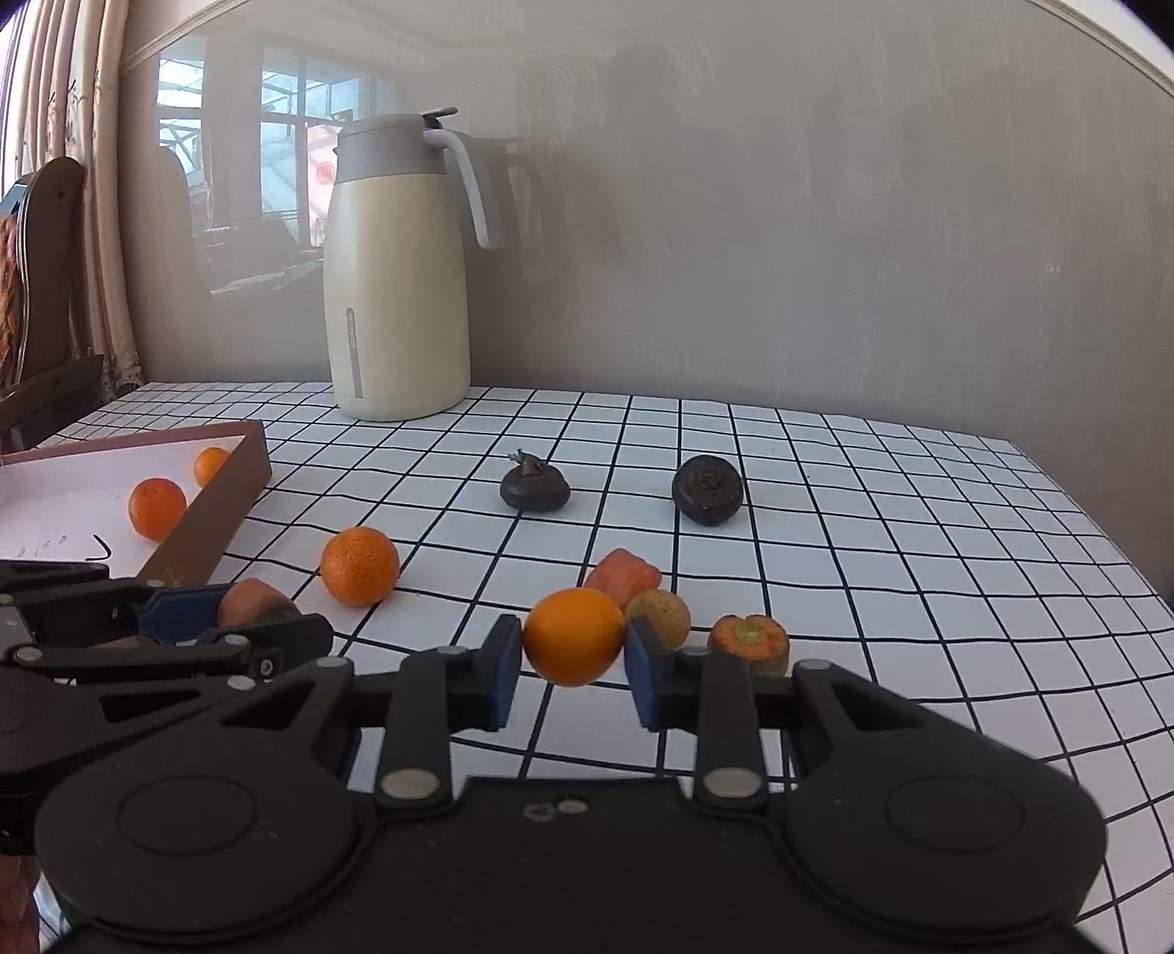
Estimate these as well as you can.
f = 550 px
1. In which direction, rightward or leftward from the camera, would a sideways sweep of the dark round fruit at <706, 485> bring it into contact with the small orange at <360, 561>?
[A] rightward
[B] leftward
[B] leftward
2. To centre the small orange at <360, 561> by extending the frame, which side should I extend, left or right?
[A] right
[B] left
[B] left
